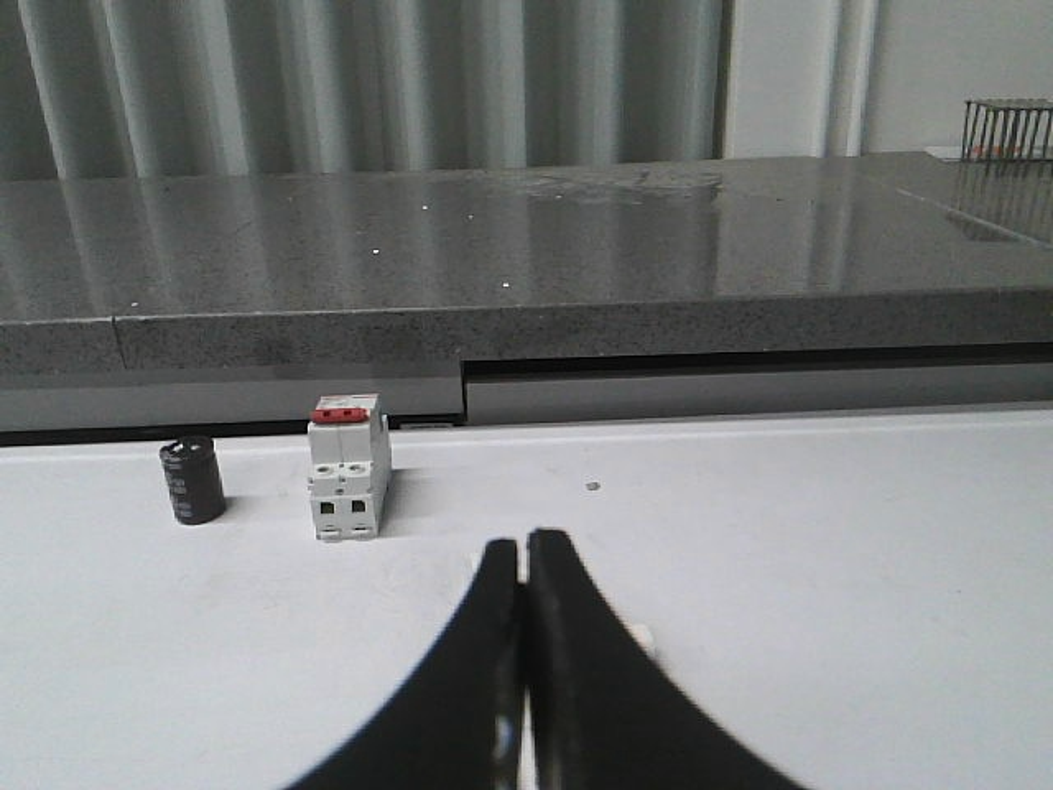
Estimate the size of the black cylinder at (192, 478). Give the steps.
True size: about 5.1 cm
Endpoints: (183, 439), (204, 522)
Size in pixels = sqrt((204 - 183)^2 + (522 - 439)^2) = 86 px
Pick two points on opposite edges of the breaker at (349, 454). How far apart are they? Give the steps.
True size: about 8.2 cm
Endpoints: (349, 395), (349, 537)
Size in pixels = 537 - 395 = 142 px
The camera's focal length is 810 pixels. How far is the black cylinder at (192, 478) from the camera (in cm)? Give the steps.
Depth = focal length * true size / size in pixels = 810 * 5.1 / 86 = 48.0 cm
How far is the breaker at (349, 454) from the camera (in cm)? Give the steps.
Depth = focal length * true size / size in pixels = 810 * 8.2 / 142 = 46.8 cm
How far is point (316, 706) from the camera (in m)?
0.357
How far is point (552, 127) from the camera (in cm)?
112.9
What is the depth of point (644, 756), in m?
0.064
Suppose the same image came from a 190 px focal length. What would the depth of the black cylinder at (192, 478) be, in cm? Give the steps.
Depth = focal length * true size / size in pixels = 190 * 5.1 / 86 = 11.3 cm
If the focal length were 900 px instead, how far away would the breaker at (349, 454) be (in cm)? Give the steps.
Depth = focal length * true size / size in pixels = 900 * 8.2 / 142 = 52.0 cm
